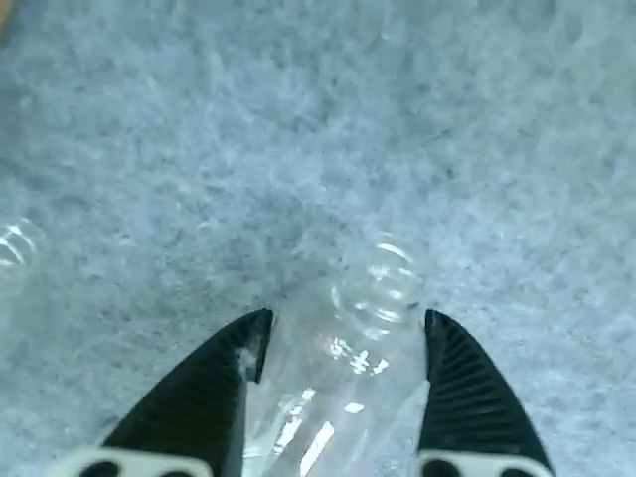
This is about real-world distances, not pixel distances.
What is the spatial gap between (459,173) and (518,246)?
3.0 cm

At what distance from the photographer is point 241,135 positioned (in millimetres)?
120

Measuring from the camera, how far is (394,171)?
124 mm

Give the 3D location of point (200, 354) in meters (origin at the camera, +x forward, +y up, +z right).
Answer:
(0.100, -0.026, -0.029)

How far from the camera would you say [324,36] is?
0.111 meters

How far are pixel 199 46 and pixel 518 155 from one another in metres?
0.088

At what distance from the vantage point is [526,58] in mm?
113

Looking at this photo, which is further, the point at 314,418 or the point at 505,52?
the point at 314,418

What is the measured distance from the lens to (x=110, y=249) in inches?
5.29

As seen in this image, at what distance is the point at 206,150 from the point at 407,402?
0.101m

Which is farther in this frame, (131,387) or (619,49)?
(131,387)

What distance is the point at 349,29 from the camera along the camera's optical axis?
11.0cm

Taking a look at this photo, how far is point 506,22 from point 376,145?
4.3 cm

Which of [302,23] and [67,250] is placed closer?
[302,23]

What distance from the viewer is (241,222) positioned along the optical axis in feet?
0.427

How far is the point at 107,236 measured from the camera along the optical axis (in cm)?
13.2

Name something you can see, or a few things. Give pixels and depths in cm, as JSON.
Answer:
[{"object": "held bottle", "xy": [373, 298], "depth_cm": 13.4}, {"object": "border bottle", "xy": [15, 243], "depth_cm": 13.4}]

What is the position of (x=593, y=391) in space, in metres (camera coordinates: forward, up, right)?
(0.152, -0.052, 0.090)
